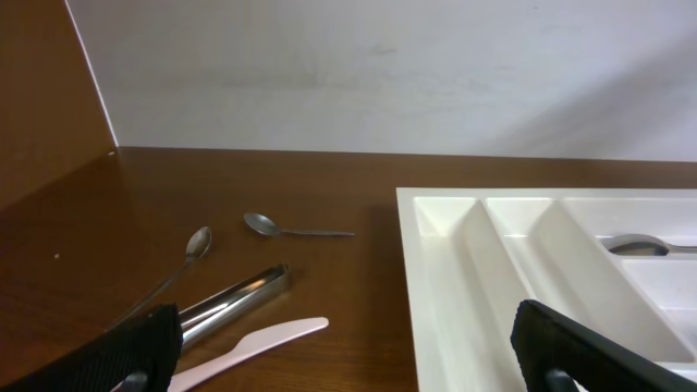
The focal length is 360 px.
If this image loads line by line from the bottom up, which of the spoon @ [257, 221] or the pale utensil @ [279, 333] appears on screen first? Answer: the pale utensil
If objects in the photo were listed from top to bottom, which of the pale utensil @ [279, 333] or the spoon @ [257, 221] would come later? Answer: the pale utensil
